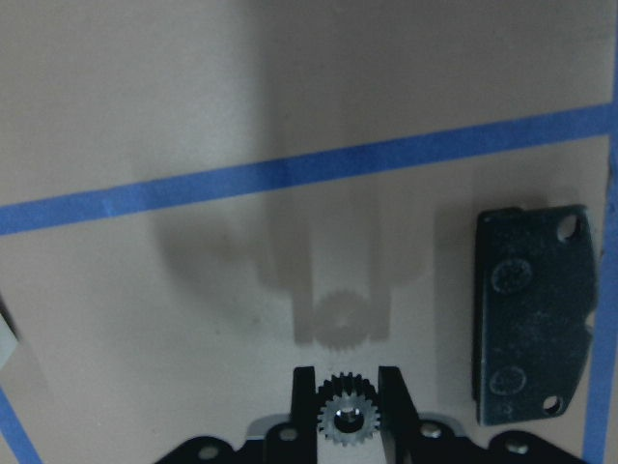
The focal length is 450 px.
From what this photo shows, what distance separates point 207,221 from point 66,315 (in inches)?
2.56

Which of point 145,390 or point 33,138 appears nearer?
point 33,138

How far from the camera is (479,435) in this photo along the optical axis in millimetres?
192

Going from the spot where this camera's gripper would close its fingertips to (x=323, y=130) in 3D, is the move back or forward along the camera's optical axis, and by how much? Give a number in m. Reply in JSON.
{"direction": "back", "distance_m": 0.019}

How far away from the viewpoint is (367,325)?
0.554 feet

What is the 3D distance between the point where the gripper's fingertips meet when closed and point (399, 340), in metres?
0.029

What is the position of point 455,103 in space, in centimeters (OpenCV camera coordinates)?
(4.5, -4.0, 13.9)

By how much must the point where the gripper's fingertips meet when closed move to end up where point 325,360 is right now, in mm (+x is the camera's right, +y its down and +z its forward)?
(-7, -8, 14)

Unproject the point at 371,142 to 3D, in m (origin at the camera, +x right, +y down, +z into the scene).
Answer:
(0.019, -0.029, 0.143)

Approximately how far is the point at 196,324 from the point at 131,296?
0.025m

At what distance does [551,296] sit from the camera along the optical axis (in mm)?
156

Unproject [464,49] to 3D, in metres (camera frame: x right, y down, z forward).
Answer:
(0.046, -0.055, 0.133)

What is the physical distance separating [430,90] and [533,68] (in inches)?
1.25

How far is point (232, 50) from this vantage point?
0.131 metres

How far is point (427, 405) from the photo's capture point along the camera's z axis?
185mm

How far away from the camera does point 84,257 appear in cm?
15.5

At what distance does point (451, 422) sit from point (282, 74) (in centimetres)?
15.4

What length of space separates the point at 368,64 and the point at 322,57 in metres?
0.014

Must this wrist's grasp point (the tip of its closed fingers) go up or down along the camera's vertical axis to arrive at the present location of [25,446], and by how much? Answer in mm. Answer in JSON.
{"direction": "down", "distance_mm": 31}

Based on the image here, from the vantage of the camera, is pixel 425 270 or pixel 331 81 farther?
pixel 425 270

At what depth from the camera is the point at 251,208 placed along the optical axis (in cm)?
15.0

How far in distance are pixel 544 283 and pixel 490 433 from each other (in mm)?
79

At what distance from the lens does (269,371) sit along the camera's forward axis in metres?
0.176

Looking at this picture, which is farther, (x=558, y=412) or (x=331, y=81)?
(x=558, y=412)

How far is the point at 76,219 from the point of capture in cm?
14.9
